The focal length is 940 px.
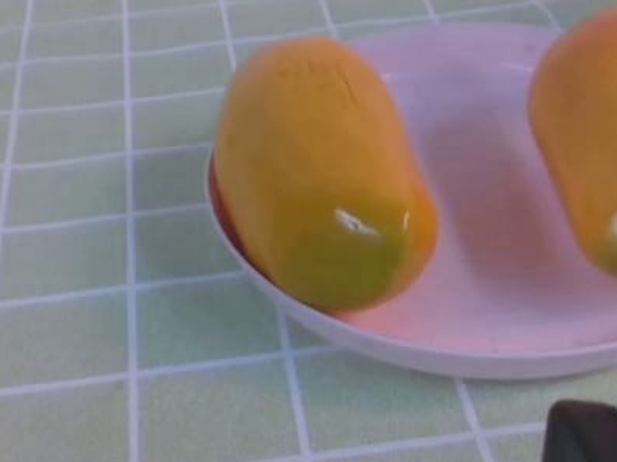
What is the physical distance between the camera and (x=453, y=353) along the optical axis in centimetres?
27.4

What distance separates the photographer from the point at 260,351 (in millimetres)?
294

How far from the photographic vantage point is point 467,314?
0.299 metres

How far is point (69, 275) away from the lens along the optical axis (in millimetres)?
326

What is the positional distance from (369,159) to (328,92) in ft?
0.110

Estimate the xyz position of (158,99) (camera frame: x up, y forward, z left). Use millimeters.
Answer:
(58, 413, 66)

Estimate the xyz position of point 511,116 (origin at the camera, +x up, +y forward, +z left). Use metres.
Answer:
(0.045, 0.382, -0.080)

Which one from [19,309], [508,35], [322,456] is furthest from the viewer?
[508,35]

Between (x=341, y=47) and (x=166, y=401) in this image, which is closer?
(x=166, y=401)

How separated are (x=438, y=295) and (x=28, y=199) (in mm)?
163

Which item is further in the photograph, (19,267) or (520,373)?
(19,267)

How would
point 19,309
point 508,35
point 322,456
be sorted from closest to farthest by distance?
1. point 322,456
2. point 19,309
3. point 508,35

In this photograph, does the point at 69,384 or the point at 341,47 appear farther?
the point at 341,47

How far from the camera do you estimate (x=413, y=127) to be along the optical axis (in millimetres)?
381

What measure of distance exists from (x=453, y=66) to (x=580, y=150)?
0.105 meters

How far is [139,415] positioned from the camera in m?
0.277

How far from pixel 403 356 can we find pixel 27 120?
0.212m

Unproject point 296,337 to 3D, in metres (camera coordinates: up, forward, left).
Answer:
(-0.034, 0.298, 0.004)

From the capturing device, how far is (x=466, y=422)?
27.0 cm

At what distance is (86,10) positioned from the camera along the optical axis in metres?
0.483

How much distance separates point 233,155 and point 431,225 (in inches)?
2.59

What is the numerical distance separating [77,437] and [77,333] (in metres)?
0.043

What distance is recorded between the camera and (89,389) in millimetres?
286
